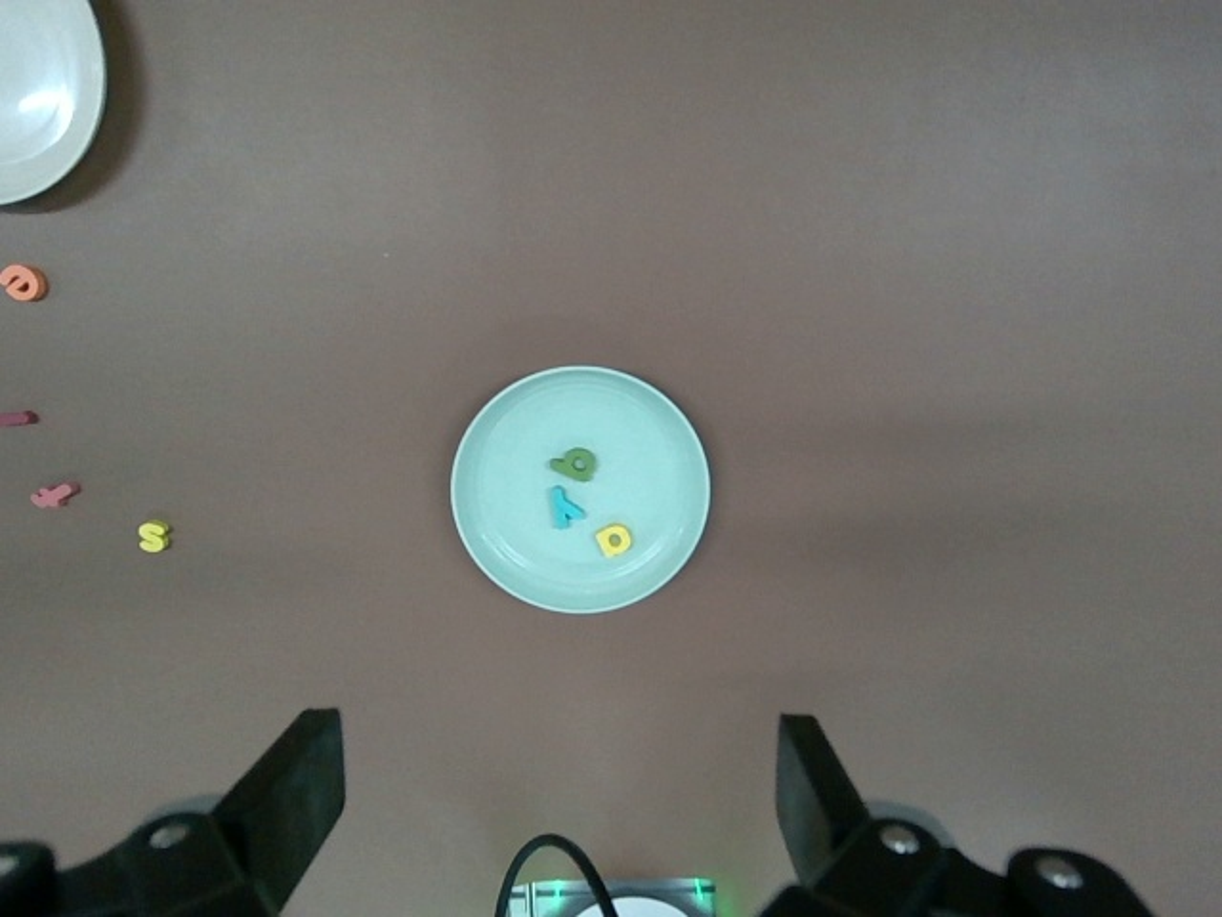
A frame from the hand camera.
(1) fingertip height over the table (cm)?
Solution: 42.5 centimetres
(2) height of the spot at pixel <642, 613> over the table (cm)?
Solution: 0.0 centimetres
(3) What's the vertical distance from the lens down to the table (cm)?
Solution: 56.8 centimetres
